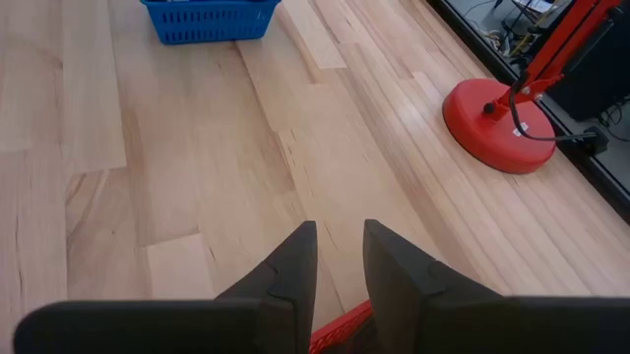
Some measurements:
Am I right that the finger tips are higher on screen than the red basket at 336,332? Yep.
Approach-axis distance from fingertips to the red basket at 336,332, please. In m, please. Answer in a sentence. Looking down the gripper's axis, the fingertips are behind the red basket at 336,332 by 0.054 meters.
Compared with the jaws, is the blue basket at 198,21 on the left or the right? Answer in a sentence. With respect to the fingers, the blue basket at 198,21 is located on the left.
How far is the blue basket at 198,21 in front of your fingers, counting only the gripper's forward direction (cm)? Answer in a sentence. Looking down the gripper's axis, the fingertips are behind the blue basket at 198,21 by 29.2 centimeters.
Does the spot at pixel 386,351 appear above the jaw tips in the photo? Nope.
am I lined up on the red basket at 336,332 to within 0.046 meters Nope.
